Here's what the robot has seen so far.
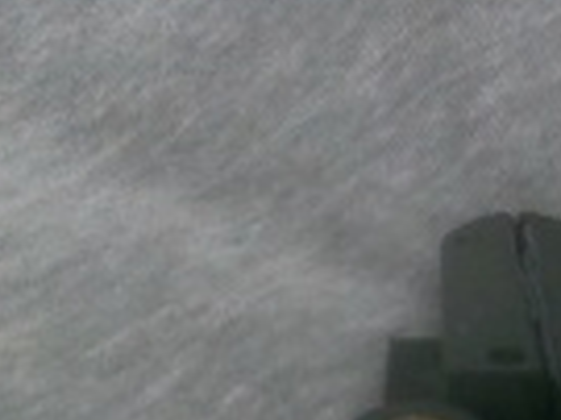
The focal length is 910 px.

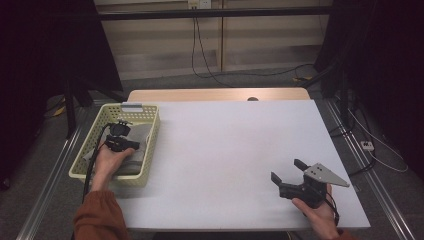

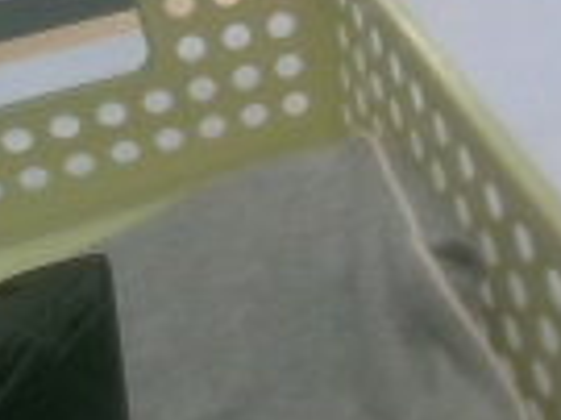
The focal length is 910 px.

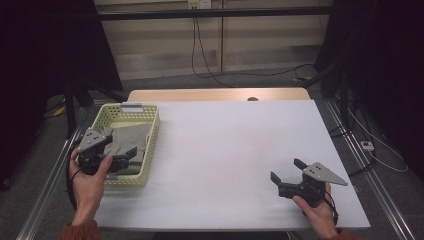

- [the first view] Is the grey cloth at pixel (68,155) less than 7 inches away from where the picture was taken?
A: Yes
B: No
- A: Yes
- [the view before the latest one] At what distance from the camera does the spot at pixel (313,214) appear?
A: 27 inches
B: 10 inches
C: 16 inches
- B: 10 inches
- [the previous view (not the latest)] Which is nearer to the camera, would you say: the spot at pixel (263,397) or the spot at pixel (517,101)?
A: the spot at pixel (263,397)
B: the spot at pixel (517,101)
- A: the spot at pixel (263,397)
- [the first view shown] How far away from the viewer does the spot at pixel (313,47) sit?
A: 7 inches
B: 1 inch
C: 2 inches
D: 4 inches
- D: 4 inches
